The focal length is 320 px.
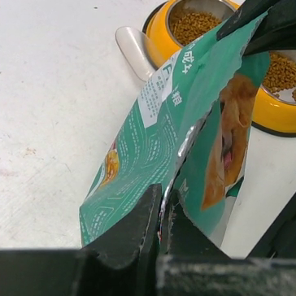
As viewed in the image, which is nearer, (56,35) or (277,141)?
(277,141)

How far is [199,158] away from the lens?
0.19 metres

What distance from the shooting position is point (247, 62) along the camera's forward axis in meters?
0.23

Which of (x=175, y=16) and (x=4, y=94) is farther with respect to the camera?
(x=175, y=16)

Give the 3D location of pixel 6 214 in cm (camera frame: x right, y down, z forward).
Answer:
(-20.1, 9.6, 46.8)

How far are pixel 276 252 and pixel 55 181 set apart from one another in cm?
35.1

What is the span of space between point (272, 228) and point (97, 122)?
12.84 inches

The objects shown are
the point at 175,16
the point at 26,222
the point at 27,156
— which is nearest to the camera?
the point at 26,222

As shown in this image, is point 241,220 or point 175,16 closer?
point 241,220

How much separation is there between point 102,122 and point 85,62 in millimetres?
119

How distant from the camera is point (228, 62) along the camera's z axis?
0.16 metres

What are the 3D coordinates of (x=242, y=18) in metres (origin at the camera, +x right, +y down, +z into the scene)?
(0.051, -0.069, 0.169)

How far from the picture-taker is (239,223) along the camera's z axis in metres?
0.48

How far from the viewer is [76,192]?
1.590ft

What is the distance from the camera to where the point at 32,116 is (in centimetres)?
52.7

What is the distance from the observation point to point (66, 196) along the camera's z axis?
0.48 metres

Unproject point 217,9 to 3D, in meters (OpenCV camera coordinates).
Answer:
(0.129, -0.257, 0.589)

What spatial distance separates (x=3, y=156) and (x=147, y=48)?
300 millimetres

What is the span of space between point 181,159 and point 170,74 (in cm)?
11.4

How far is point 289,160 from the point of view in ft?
1.71

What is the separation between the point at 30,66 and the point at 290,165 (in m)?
0.47

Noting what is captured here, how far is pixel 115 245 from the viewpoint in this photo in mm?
81

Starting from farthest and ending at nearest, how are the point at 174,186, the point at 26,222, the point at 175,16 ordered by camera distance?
the point at 175,16, the point at 26,222, the point at 174,186
